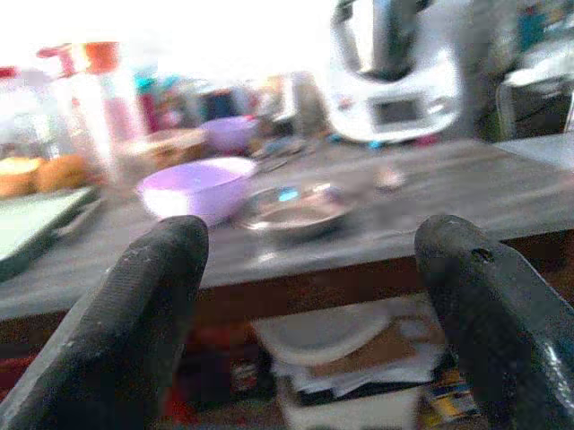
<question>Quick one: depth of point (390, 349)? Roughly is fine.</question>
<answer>84 cm</answer>
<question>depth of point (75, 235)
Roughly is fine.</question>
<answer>48 cm</answer>
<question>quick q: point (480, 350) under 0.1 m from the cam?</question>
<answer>yes</answer>
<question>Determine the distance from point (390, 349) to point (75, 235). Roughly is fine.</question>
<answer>69 cm</answer>
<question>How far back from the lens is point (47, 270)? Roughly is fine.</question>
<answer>41 cm</answer>
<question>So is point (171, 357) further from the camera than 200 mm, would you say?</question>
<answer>no</answer>
